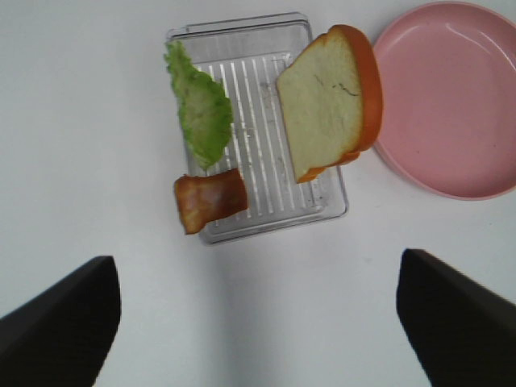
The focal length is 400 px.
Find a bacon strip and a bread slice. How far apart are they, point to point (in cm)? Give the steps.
Bacon strip: pixel (212, 197), depth ≈ 37.8 cm
Bread slice: pixel (330, 88), depth ≈ 31.2 cm
Gap in the image plane ≈ 13.4 cm
Depth gap = 37.8 - 31.2 = 6.6 cm
Straight-line distance = √(gap in the image plane² + depth gap²) = √(13.4² + 6.6²) = 14.9 cm
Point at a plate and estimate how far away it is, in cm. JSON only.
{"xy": [447, 56], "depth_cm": 44.0}
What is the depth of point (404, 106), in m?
0.423
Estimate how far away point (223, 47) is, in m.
0.384
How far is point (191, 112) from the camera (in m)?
0.370
